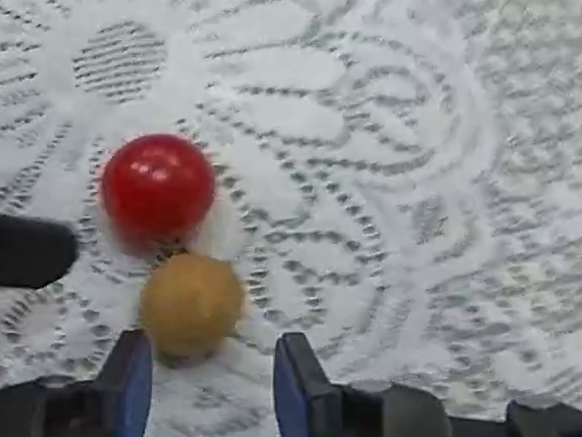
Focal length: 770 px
Operator: A person stands in front of the camera, facing it. Which of their hands, right or left, is farther from the red fruit @ 155,179?
Robot: left
Operator: Does a leftward nudge carry the tan-brown round fruit @ 195,294 away from the centre or toward the centre of the image?
Robot: away from the centre
